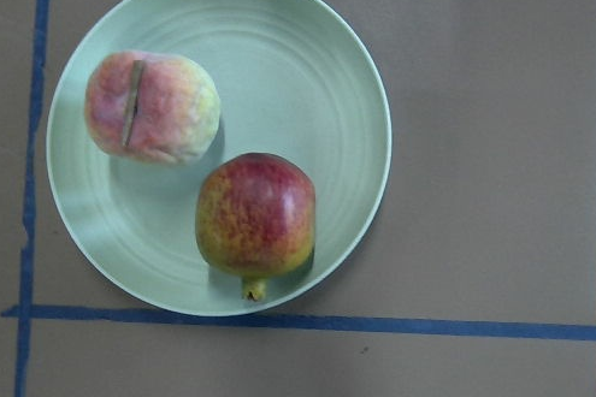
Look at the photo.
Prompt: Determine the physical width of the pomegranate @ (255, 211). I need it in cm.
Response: 7.6

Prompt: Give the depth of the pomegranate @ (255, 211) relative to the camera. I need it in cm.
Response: 30.7

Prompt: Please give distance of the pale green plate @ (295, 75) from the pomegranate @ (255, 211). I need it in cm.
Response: 12.0

